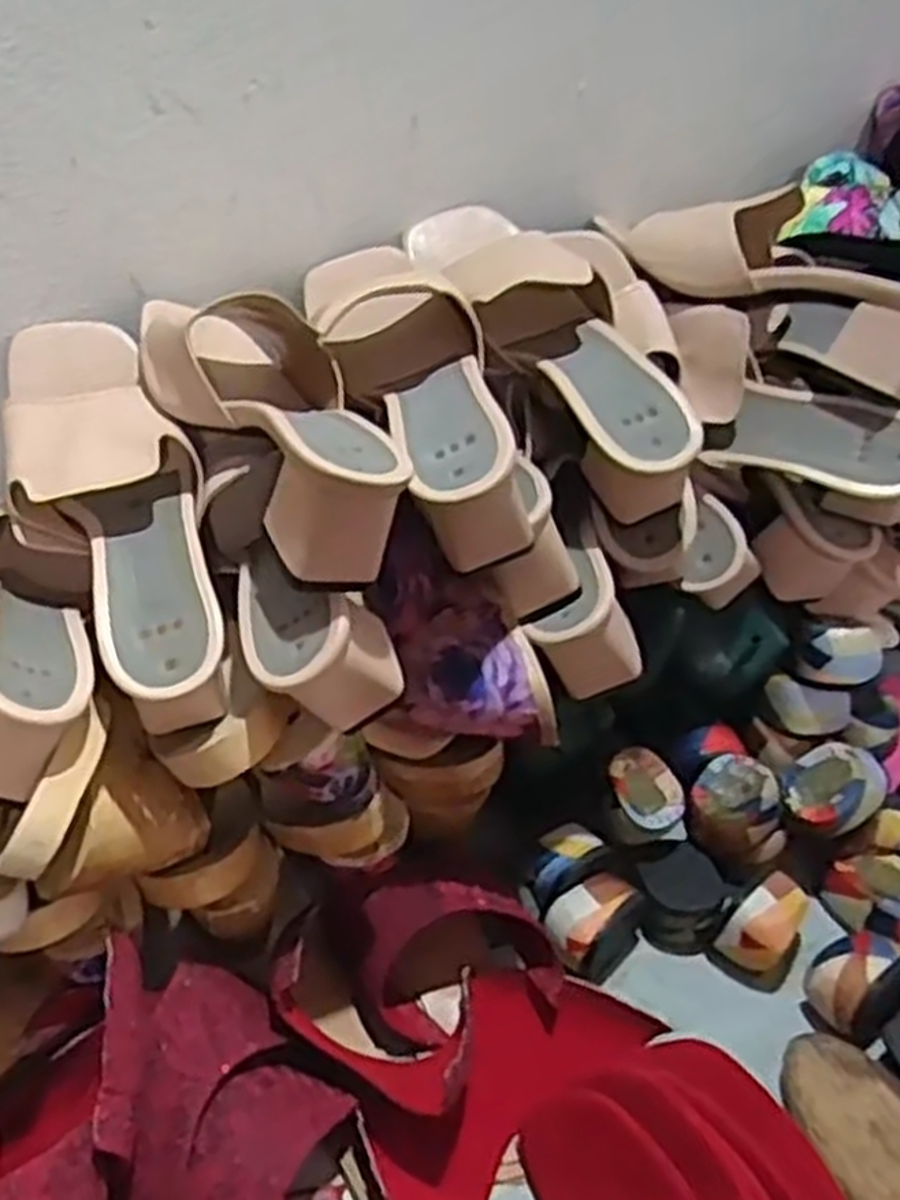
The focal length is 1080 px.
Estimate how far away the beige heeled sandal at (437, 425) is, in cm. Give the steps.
Edges: (358, 251), (515, 555)
Physical size ≈ 18.8 cm
Apparent size = √((515 - 358)² + (555 - 251)²) = 342 px
Distance = focal length · physical size / apparent size = 1080 · 18.8 / 342 = 59.4 cm
